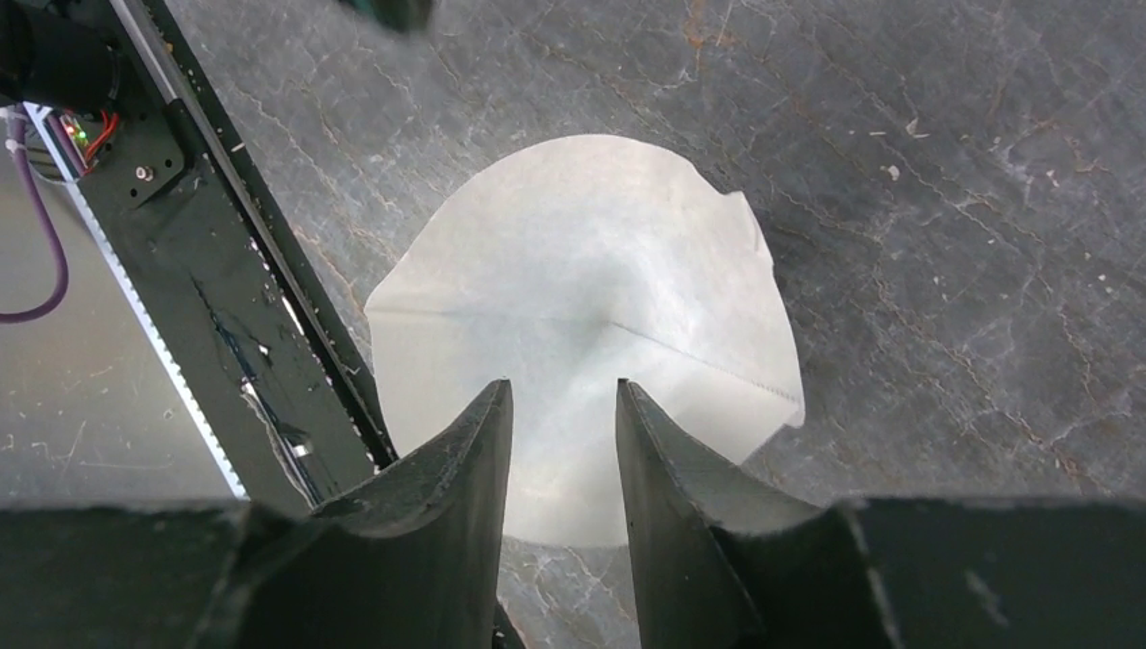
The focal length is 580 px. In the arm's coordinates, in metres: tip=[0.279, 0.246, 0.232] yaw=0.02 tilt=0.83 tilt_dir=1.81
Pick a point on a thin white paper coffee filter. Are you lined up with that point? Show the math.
Thin white paper coffee filter: at (579, 280)
Where the gripper would land if it went straight down: (592, 370)
Gap right in the picture ≈ -0.003 m
Gap up in the picture ≈ 0.029 m
Picture right, in the arm's axes = (cos(yaw), sin(yaw)) = (cos(0.02), sin(0.02)) = (1.000, 0.020)
Picture up, in the arm's axes = (-sin(yaw), cos(yaw)) = (-0.020, 1.000)
Move = gap right × picture right + gap up × picture up = -0.003 × (1.000, 0.020) + 0.029 × (-0.020, 1.000) = (-0.004, 0.029) m
New position = tip + move = (0.279, 0.246) + (-0.004, 0.029) = (0.275, 0.275) m
Distance to move = √((-0.004)² + 0.029²) = 0.029 m
Lined up (within 0.02 m)? 0.029 ≥ 0.02, so no
